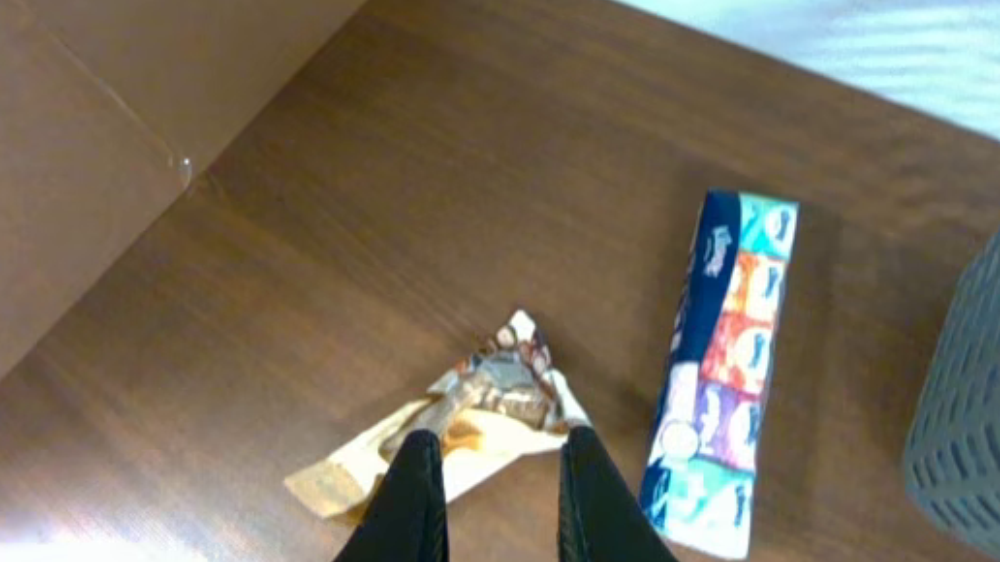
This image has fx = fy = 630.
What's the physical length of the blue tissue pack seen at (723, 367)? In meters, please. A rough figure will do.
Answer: 0.27 m or so.
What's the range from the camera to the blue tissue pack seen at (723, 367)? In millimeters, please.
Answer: Roughly 449 mm from the viewpoint.
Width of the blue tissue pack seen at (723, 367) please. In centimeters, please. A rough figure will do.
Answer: Close to 7 cm.
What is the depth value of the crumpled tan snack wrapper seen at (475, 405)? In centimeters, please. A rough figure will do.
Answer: Depth: 46 cm.
